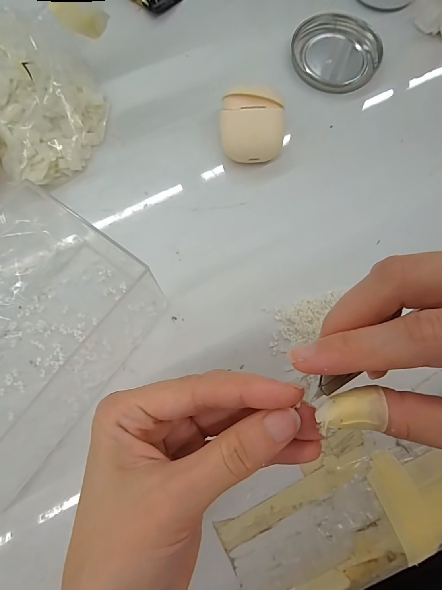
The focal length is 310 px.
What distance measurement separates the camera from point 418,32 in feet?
0.96

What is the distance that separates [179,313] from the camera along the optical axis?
22.8 cm

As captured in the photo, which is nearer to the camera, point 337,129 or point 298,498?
point 298,498

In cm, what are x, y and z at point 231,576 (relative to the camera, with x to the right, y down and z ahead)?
(0.7, 17.3, 18.1)

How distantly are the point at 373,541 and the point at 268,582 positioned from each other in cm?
7.0

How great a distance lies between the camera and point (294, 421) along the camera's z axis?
0.11 meters

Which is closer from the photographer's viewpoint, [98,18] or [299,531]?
[299,531]

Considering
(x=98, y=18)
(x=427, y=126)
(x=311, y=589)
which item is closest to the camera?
(x=311, y=589)

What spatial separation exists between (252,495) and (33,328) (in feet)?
0.62

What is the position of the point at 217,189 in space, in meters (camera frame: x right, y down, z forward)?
(-0.003, -0.084, 0.255)

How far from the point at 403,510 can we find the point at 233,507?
0.11 m

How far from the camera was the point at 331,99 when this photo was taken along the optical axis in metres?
0.27

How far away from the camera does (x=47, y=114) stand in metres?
0.26

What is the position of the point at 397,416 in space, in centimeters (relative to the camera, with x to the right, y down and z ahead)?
(5.9, 4.1, 9.8)

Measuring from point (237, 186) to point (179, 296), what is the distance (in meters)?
0.10

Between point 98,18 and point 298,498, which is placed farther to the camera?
point 98,18

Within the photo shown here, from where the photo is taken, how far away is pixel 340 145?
263mm

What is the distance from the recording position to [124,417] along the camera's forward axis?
0.12 meters

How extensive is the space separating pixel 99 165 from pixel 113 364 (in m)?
0.16

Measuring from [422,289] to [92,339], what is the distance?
202 mm

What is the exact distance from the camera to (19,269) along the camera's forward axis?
227 mm

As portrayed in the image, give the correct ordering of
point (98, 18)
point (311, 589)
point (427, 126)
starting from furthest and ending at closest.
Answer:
point (427, 126) → point (98, 18) → point (311, 589)

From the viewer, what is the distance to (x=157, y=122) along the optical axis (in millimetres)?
273
